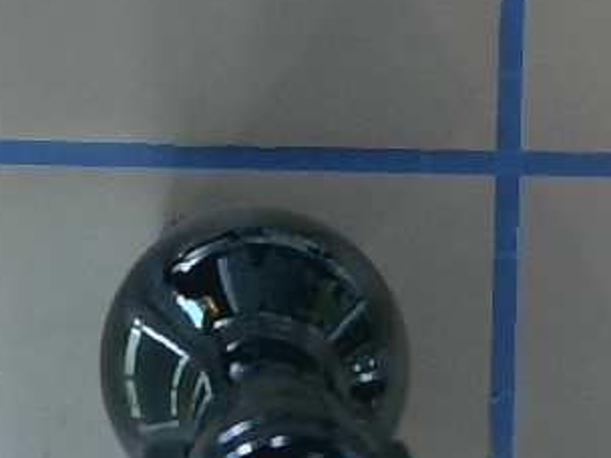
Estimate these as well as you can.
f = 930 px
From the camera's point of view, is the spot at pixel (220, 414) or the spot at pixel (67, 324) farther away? spot at pixel (67, 324)
